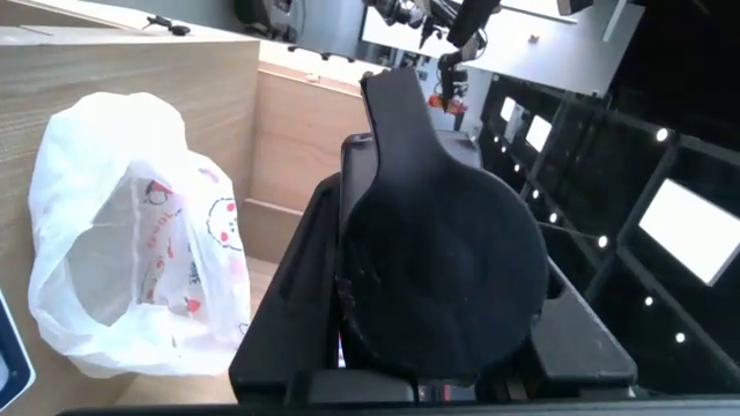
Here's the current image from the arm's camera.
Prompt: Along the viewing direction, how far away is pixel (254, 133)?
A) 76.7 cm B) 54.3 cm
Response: A)

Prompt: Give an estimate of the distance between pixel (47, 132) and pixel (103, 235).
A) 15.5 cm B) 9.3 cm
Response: A)

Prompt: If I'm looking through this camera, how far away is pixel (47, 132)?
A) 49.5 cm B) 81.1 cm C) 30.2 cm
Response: C)

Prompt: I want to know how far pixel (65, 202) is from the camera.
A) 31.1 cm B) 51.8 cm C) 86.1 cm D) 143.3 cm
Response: A)

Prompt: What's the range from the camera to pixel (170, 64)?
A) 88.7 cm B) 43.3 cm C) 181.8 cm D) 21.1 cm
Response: B)

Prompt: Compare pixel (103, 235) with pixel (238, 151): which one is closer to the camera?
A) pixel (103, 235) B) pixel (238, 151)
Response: A)

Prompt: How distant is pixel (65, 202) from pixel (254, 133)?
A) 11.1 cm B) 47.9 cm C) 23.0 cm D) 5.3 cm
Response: B)

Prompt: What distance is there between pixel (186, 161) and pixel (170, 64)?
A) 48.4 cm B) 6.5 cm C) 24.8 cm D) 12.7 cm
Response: D)

